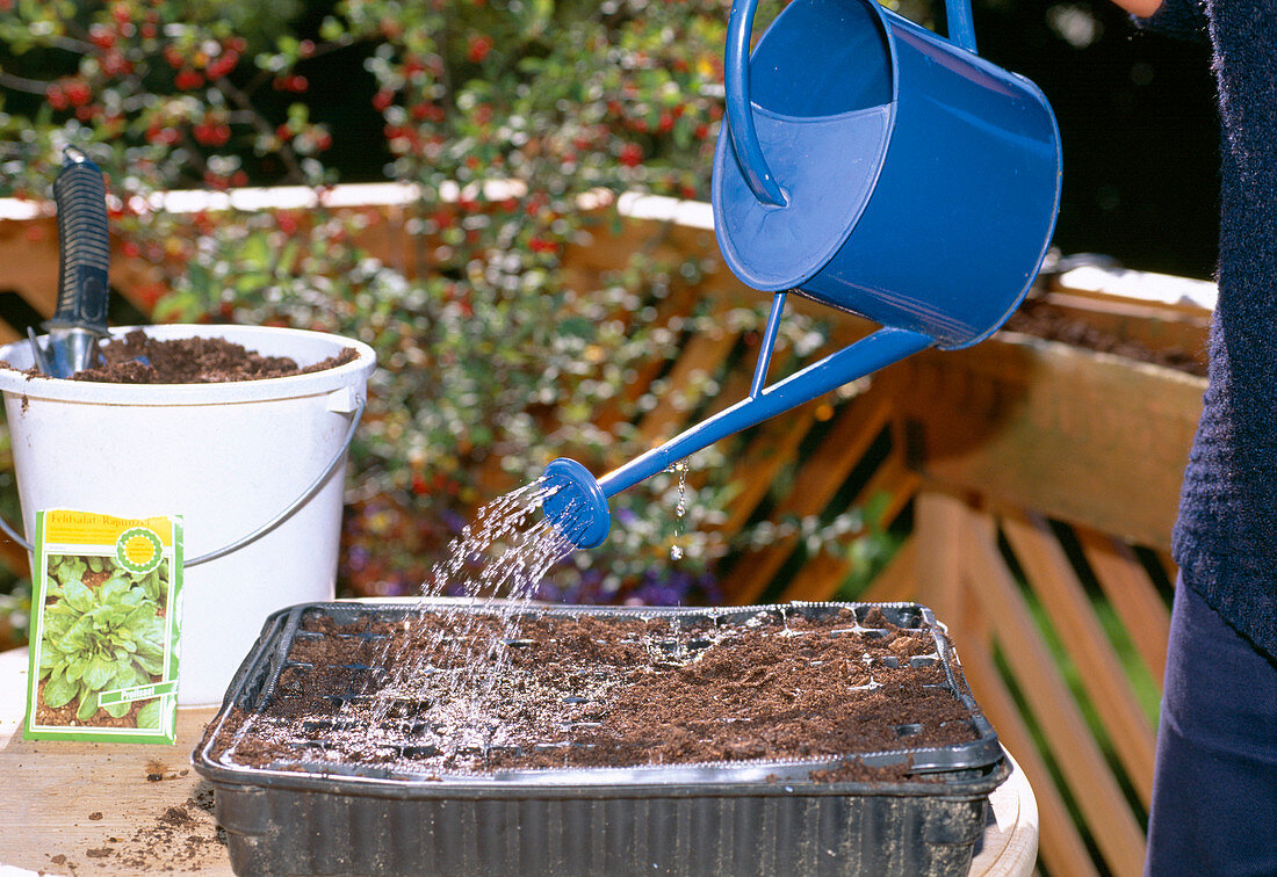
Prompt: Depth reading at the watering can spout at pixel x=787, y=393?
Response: Roughly 0.89 m from the viewpoint.

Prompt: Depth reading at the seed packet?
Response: Roughly 1.00 m from the viewpoint.

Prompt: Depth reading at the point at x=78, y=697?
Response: Roughly 1.00 m from the viewpoint.

